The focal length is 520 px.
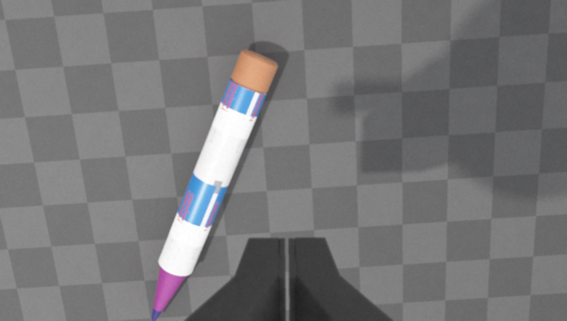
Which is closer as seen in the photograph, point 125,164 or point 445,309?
point 125,164

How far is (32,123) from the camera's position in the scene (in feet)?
0.737

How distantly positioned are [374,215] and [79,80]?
0.462 feet

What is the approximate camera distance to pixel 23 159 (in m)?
0.229

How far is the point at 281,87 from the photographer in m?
0.221

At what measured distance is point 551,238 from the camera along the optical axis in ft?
0.788

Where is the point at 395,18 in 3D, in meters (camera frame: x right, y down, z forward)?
(0.046, -0.058, 0.214)

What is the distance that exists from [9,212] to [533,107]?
0.236 meters

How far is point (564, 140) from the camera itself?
0.228 meters

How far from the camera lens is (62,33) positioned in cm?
21.5

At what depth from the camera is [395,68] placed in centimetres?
21.9

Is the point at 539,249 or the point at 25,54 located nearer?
the point at 25,54

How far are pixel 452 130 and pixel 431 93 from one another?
0.019 m

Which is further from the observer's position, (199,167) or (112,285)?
(112,285)

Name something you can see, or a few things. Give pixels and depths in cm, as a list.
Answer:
- marker (212, 172): 21.4 cm

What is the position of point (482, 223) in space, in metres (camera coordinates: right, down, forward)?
(0.091, 0.029, 0.238)

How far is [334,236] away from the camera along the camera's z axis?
24.0 centimetres

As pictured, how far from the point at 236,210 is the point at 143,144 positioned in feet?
0.165
